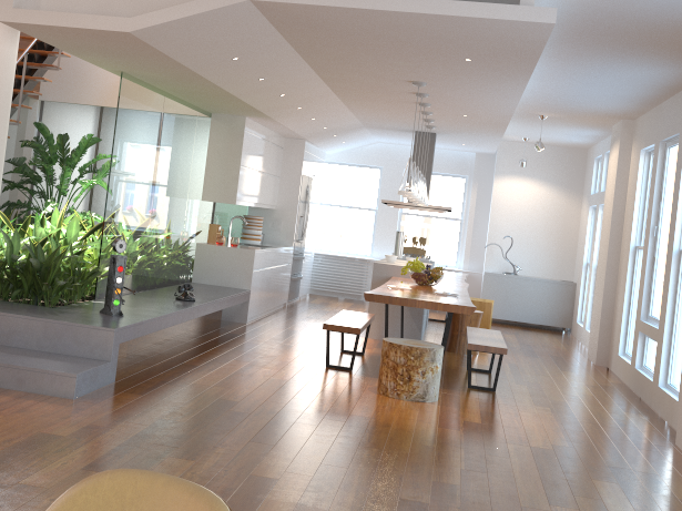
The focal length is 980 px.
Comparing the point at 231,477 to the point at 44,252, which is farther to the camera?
the point at 44,252

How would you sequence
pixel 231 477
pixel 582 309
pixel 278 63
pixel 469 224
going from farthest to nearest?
1. pixel 469 224
2. pixel 582 309
3. pixel 278 63
4. pixel 231 477

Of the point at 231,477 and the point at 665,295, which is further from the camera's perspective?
the point at 665,295

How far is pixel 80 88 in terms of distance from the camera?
456 inches

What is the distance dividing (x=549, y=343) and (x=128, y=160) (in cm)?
660

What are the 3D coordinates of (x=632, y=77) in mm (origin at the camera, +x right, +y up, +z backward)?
(2394, 1472, -8171)

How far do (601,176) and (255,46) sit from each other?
7.21m

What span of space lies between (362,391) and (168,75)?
2963mm

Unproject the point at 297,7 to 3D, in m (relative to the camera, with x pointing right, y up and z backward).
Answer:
(-0.26, 1.51, -5.90)

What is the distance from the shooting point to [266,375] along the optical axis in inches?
302

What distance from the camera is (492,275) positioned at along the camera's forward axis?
14581 mm

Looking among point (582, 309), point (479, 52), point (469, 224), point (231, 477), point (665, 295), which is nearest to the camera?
point (231, 477)

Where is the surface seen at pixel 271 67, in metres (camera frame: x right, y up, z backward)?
(-0.57, 1.54, -7.93)

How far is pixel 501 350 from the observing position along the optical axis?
8.10 meters

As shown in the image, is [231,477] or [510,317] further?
[510,317]

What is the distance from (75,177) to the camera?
1170cm

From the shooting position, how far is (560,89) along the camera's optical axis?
30.3 ft

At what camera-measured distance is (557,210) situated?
48.8 feet

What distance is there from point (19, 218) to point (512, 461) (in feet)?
23.7

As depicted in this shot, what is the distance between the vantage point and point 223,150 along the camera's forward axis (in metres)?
10.8

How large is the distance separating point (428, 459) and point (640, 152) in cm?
581

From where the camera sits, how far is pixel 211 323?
10408 mm

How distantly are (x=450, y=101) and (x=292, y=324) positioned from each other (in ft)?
10.8
